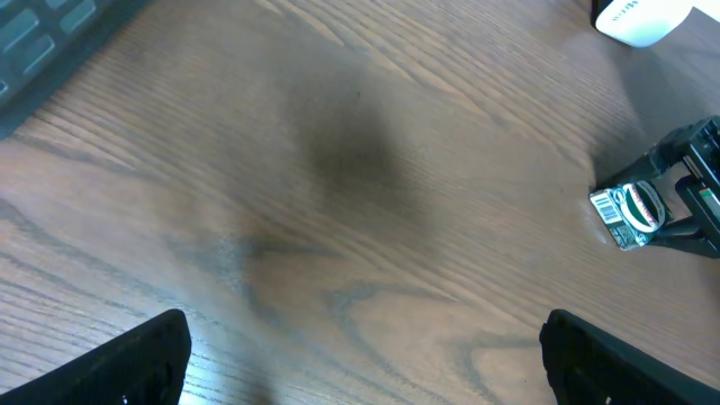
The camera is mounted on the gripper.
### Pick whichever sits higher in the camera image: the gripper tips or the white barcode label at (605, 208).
the white barcode label at (605, 208)

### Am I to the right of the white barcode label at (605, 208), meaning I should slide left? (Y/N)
N

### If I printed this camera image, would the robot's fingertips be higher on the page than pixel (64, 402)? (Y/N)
Y

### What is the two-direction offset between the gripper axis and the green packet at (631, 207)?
252 millimetres to the right; 81 millimetres down

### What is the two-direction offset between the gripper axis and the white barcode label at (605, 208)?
242 millimetres to the right; 92 millimetres down

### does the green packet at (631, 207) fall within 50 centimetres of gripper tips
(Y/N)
Y

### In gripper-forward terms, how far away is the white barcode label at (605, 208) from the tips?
252 millimetres

